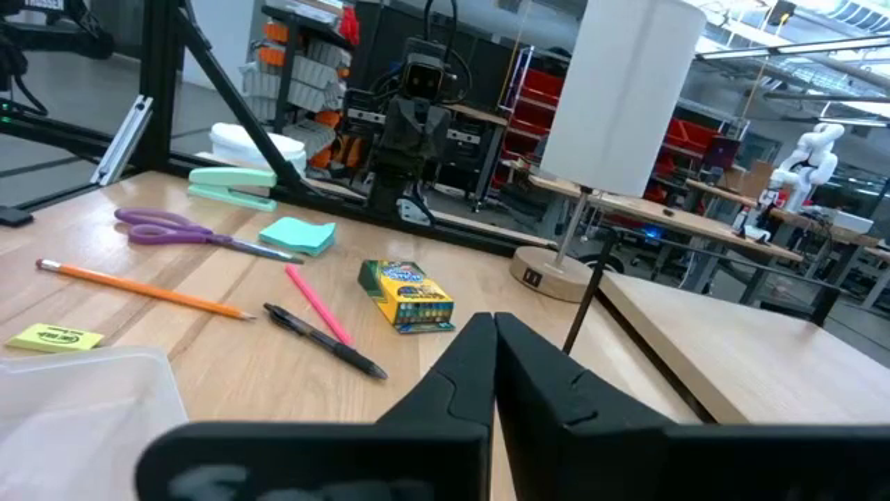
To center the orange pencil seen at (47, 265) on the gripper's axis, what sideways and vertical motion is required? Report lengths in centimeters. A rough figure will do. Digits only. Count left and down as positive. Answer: [+35, +9]
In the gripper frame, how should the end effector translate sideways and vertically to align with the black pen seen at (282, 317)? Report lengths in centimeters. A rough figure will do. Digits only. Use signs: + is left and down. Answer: [+16, +14]
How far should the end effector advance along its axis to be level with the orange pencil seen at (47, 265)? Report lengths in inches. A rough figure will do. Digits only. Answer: 10
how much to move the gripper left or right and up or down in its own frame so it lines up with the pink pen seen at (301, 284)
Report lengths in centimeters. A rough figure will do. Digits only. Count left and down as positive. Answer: [+17, +15]
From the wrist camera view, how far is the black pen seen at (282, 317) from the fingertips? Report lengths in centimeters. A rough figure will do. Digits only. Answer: 34
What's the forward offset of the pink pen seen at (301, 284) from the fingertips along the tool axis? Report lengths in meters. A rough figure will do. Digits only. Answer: 0.34
